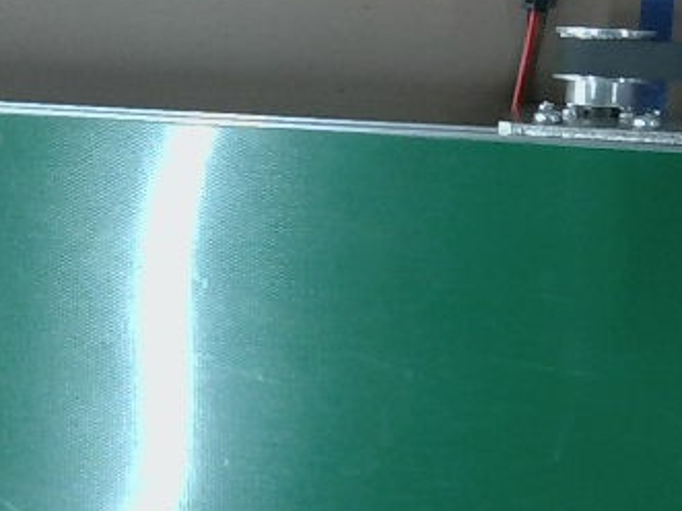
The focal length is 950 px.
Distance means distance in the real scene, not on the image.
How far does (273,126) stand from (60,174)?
63 mm

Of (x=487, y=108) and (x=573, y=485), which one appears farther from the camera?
(x=487, y=108)

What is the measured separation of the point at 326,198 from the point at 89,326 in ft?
0.260

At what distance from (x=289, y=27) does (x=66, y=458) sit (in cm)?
14.8

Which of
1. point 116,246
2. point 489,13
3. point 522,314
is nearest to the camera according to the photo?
point 522,314

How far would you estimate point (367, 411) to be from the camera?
264 mm

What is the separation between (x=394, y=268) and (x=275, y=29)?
104mm

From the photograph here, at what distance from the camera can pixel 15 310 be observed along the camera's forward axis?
0.285 meters

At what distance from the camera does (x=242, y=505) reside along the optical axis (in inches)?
10.97

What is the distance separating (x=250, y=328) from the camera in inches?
10.57

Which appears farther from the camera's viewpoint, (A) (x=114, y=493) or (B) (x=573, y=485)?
(A) (x=114, y=493)

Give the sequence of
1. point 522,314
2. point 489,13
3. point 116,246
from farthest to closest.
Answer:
point 489,13, point 116,246, point 522,314

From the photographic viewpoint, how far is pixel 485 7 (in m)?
0.294

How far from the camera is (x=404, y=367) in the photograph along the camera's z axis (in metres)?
0.259

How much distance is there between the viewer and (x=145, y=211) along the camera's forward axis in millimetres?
269

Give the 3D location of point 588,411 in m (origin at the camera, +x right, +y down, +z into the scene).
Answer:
(0.065, 0.041, 0.248)

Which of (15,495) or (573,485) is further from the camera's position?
(15,495)

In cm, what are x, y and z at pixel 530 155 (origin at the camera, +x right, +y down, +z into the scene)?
(4.8, -2.5, 23.7)

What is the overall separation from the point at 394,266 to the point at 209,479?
0.272 ft

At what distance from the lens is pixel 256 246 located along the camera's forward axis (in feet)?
0.863

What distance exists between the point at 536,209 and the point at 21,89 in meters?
0.195

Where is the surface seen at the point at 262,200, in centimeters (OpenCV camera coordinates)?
(-2.1, -1.5, 26.0)

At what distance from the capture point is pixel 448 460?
0.260m
